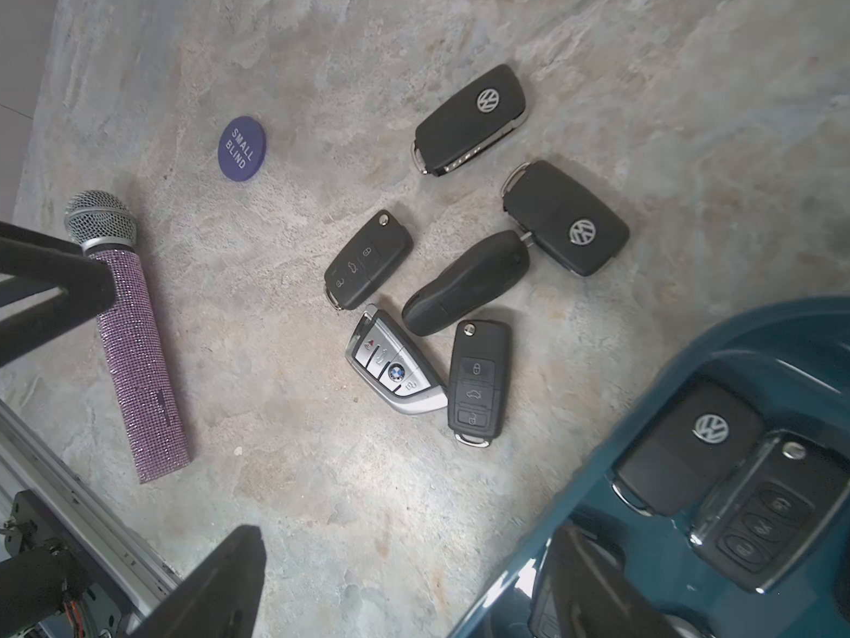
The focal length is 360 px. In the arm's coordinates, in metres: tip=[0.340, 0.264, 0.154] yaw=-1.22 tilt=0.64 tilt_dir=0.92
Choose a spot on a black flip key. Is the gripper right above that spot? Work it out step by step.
Black flip key: at (480, 361)
Going straight down, the gripper lands at: (486, 439)
Offset right in the picture ≈ -0.003 m
Offset up in the picture ≈ 0.042 m
Picture right, in the arm's axes = (cos(yaw), sin(yaw)) = (cos(-1.22), sin(-1.22)) = (0.344, -0.939)
Picture up, in the arm's axes = (-sin(yaw), cos(yaw)) = (0.939, 0.344)
Move = offset right × picture right + offset up × picture up = -0.003 × (0.344, -0.939) + 0.042 × (0.939, 0.344) = (0.038, 0.017) m
New position = tip + move = (0.340, 0.264) + (0.038, 0.017) = (0.378, 0.281) m
Distance to move = √(0.038² + 0.017²) = 0.042 m
Lined up (within 0.02 m)? 0.042 ≥ 0.02, so no
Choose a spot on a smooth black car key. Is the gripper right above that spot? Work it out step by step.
Smooth black car key: at (491, 266)
Going straight down, the gripper lands at: (486, 439)
Offset right in the picture ≈ 0.005 m
Offset up in the picture ≈ 0.092 m
Picture right, in the arm's axes = (cos(yaw), sin(yaw)) = (cos(-1.22), sin(-1.22)) = (0.344, -0.939)
Picture up, in the arm's axes = (-sin(yaw), cos(yaw)) = (0.939, 0.344)
Move = offset right × picture right + offset up × picture up = 0.005 × (0.344, -0.939) + 0.092 × (0.939, 0.344) = (0.088, 0.027) m
New position = tip + move = (0.340, 0.264) + (0.088, 0.027) = (0.428, 0.291) m
Distance to move = √(0.088² + 0.027²) = 0.092 m
Lined up (within 0.02 m)? 0.092 ≥ 0.02, so no
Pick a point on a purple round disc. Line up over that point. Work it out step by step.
Purple round disc: at (242, 144)
Going straight down, the gripper lands at: (486, 439)
Offset right in the picture ≈ -0.205 m
Offset up in the picture ≈ 0.211 m
Picture right, in the arm's axes = (cos(yaw), sin(yaw)) = (cos(-1.22), sin(-1.22)) = (0.344, -0.939)
Picture up, in the arm's axes = (-sin(yaw), cos(yaw)) = (0.939, 0.344)
Move = offset right × picture right + offset up × picture up = -0.205 × (0.344, -0.939) + 0.211 × (0.939, 0.344) = (0.128, 0.265) m
New position = tip + move = (0.340, 0.264) + (0.128, 0.265) = (0.468, 0.529) m
Distance to move = √(0.128² + 0.265²) = 0.294 m
Lined up to begin with (within 0.02 m)? 0.294 ≥ 0.02, so no
